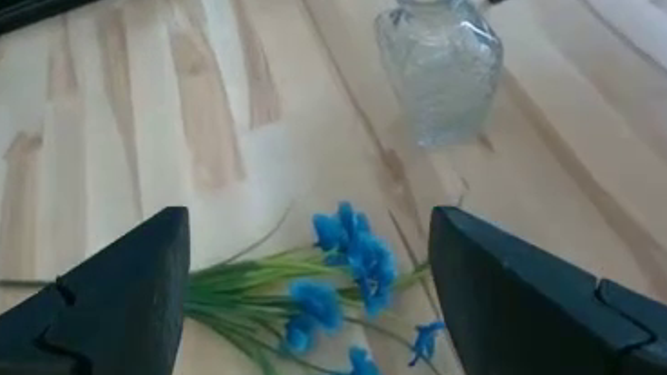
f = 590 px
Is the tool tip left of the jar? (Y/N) Y
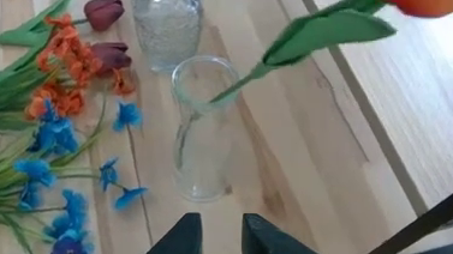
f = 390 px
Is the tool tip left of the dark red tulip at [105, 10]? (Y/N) N
